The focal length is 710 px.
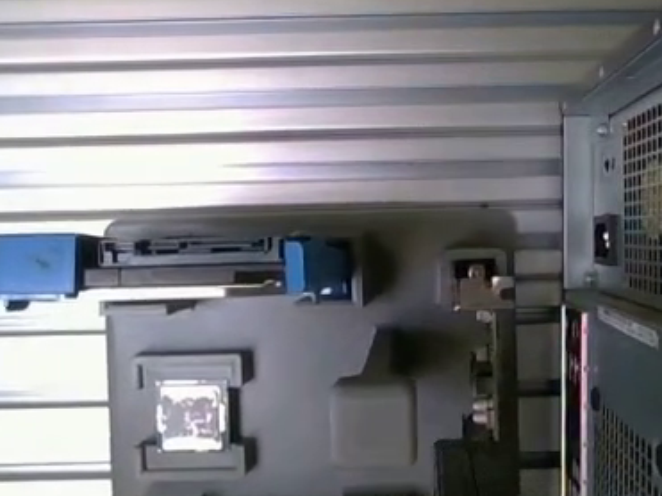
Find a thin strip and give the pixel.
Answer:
[484,347]

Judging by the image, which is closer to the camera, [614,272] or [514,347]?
[614,272]

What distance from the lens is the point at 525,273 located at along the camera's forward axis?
0.37 m

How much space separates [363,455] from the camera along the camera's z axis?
0.774 ft

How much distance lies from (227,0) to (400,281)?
17.6 centimetres

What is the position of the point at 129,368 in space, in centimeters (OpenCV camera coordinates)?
(-10.4, 6.3, 38.4)

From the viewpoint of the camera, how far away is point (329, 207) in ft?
1.25

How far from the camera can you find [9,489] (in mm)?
403

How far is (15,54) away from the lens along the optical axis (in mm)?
398

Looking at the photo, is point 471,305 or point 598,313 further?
point 598,313

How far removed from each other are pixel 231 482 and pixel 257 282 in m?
0.19

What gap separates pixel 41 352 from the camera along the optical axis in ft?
1.31

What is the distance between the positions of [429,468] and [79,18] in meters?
0.30

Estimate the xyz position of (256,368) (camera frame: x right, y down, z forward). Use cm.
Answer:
(-3.8, 6.3, 37.8)

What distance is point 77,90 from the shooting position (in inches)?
15.54

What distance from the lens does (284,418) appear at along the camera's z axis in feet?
1.24

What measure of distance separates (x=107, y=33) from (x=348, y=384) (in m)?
0.26

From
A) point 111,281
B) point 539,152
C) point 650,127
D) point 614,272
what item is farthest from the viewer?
point 539,152
